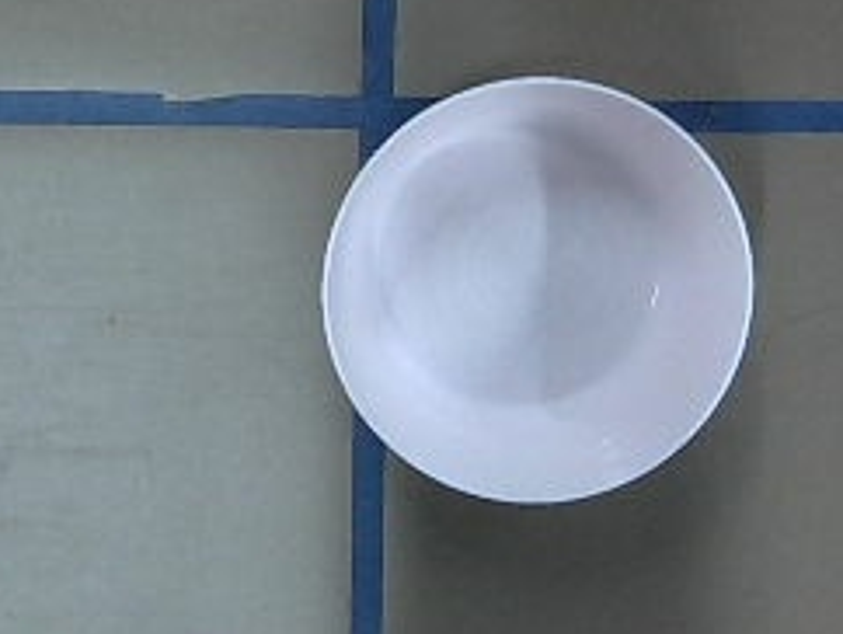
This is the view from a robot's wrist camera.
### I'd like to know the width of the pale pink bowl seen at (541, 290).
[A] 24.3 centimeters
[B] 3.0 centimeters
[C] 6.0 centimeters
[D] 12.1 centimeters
D

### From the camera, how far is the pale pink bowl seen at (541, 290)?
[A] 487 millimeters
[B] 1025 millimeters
A

